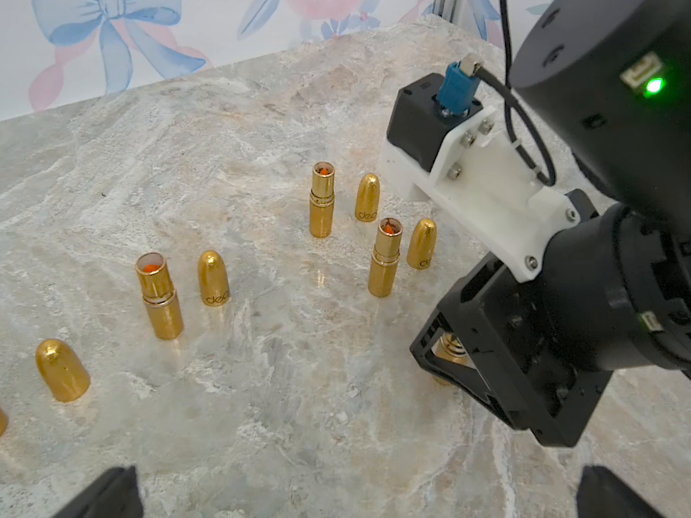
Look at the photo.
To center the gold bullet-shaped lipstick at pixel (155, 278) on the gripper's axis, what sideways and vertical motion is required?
Go 118 millimetres left and 62 millimetres down.
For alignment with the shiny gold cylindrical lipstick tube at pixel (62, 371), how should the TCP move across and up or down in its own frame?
Go 163 millimetres left and 97 millimetres down.
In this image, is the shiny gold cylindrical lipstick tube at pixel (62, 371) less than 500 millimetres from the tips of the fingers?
yes
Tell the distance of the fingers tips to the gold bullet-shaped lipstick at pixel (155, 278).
It measures 211 millimetres.
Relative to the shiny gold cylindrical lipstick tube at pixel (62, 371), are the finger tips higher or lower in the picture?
The finger tips are lower in the picture.
